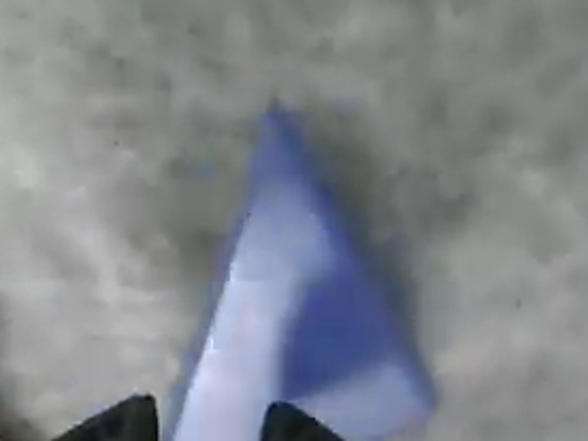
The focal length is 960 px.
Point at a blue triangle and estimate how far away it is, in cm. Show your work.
Location: (292, 327)
Edge pixels: (216, 305), (427, 371)
Apparent span = √((427 - 216)² + (371 - 305)²) = 221 px
Real span ≈ 3.2 cm
Distance = focal length × real span / apparent span = 960 × 3.2 / 221 = 13.9 cm
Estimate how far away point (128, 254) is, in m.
0.13
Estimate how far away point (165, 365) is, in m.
0.14
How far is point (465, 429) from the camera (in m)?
0.14
